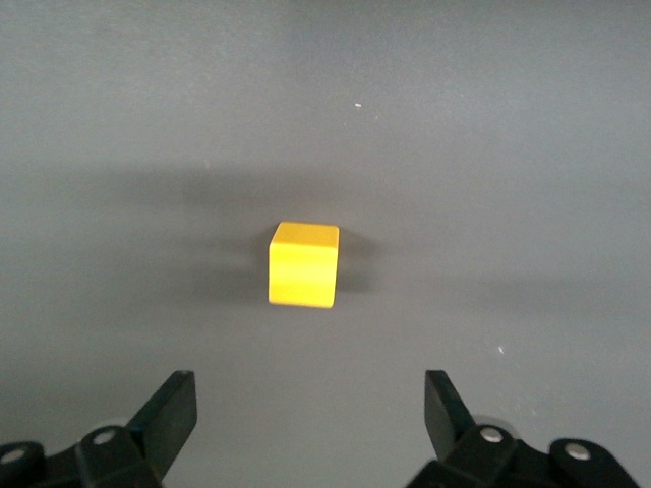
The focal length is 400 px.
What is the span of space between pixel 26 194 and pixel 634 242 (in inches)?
19.98

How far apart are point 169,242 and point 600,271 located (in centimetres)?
37.1

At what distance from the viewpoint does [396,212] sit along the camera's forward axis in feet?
1.057

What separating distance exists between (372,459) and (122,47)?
44.1 centimetres

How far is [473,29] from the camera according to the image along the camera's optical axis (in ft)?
0.900

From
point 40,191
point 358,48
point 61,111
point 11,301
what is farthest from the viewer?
point 11,301

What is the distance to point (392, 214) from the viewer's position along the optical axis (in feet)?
1.058

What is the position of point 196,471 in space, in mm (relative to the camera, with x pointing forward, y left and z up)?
(427, 144, -247)

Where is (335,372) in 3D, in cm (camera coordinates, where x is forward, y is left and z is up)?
(37.8, -0.7, -12.2)

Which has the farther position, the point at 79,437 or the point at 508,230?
the point at 79,437

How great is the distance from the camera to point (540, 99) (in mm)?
289

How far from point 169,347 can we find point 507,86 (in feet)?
1.194

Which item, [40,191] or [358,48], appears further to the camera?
[40,191]

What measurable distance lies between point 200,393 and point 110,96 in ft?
0.921

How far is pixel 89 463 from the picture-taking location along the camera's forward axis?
9.4 cm

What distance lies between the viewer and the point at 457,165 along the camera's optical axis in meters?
0.307

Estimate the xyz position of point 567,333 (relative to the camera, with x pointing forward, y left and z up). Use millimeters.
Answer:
(358, -219, -81)

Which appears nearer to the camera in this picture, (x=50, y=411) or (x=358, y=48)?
(x=358, y=48)

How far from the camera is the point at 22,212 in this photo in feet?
1.081

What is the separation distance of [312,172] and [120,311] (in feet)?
0.723

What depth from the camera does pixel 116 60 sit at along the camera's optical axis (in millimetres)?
287

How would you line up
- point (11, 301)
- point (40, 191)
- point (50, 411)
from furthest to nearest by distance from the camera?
point (50, 411) → point (11, 301) → point (40, 191)

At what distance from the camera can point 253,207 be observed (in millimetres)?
323
